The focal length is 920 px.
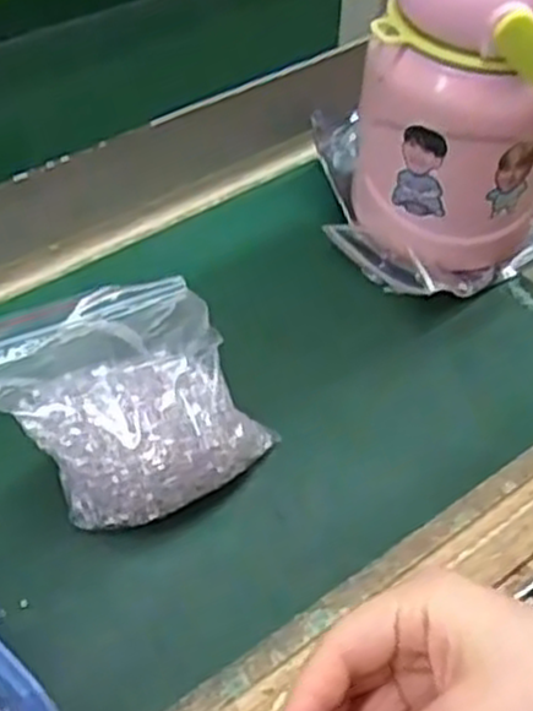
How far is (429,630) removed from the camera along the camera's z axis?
0.280 meters

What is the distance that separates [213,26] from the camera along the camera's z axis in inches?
75.93

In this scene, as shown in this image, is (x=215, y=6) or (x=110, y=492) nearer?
(x=110, y=492)

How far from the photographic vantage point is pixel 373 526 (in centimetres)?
37.9

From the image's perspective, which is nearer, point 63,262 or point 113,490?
point 113,490

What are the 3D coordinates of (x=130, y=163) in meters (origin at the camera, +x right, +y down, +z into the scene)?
(-0.068, -0.095, 0.480)

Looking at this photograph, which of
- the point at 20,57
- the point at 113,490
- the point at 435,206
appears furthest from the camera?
the point at 20,57

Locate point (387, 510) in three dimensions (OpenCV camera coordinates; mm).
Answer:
(52, 66, 384)

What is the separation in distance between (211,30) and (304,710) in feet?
5.982

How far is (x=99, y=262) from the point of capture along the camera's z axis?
0.497 m

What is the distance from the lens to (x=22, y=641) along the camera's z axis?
345mm

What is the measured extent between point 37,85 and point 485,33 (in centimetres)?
160.7

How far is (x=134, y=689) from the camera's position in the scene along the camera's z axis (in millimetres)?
330

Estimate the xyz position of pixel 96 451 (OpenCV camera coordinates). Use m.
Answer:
(-0.065, 0.037, 0.351)

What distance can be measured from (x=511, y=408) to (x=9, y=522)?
0.754 feet

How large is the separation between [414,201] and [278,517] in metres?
0.172

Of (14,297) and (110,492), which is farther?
(14,297)

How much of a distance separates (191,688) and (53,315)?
0.170 metres

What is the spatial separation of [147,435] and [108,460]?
0.69 inches

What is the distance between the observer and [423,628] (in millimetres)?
281

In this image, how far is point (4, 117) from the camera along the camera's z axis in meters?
1.860

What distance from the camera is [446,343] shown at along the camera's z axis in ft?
1.472

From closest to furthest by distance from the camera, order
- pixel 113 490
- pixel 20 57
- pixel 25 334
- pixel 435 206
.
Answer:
pixel 113 490 → pixel 25 334 → pixel 435 206 → pixel 20 57
